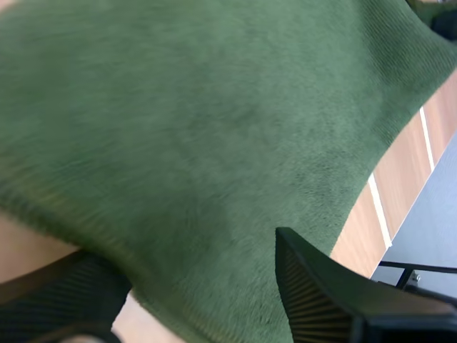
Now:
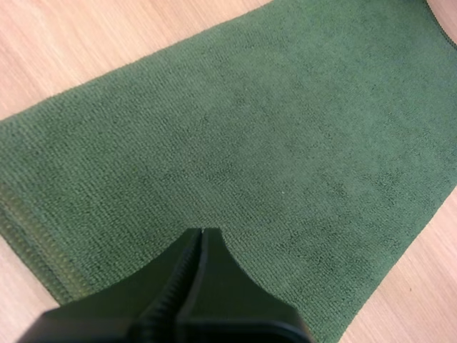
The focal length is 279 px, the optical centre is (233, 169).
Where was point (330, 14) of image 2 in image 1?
out of view
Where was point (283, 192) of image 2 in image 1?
moved
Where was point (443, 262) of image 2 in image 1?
[334, 251]
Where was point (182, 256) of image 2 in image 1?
on the gripper
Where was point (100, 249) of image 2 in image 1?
moved
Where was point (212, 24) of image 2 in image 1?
out of view
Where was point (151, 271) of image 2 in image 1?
on the gripper
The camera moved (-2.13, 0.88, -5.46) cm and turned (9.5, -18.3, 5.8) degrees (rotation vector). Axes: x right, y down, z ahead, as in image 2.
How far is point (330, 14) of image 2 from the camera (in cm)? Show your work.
In image 1: out of view, so can't triangulate
Depth: about 23.3 cm
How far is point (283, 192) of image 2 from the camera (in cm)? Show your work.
In image 1: it moved, so can't triangulate
Depth: about 18.3 cm
